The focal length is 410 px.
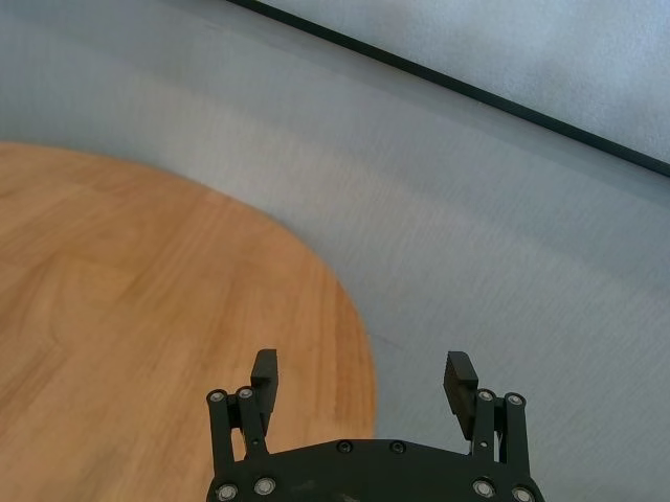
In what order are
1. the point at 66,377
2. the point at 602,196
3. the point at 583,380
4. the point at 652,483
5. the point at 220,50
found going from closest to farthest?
the point at 66,377, the point at 602,196, the point at 220,50, the point at 583,380, the point at 652,483

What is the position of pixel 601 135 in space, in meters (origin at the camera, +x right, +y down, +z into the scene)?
(0.278, -0.123, 0.427)

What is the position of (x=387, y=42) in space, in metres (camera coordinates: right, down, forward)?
(0.058, -0.230, 0.447)

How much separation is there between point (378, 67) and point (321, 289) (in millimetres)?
264

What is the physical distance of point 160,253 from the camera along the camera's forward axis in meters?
0.43

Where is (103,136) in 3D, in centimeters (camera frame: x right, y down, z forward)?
(-34.8, -17.5, 61.4)

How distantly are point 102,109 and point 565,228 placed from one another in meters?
0.65

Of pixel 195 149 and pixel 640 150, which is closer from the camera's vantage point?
pixel 640 150

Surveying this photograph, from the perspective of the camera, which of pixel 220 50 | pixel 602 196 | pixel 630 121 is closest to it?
pixel 630 121

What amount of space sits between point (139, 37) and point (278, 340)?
44.9 centimetres

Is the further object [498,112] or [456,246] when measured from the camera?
[456,246]

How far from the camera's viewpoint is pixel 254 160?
56.6 centimetres

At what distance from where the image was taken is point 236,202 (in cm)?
58.9

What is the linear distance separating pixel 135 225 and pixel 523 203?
0.45m

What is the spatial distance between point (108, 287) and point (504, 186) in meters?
0.44

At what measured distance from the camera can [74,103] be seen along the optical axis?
604mm

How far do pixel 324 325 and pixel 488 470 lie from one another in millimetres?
317

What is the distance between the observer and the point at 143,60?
21.63 inches

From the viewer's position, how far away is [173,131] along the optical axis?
580 millimetres

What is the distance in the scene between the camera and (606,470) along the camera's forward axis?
2.012 feet

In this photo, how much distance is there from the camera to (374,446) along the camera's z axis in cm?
11.1

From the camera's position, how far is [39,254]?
0.36 m
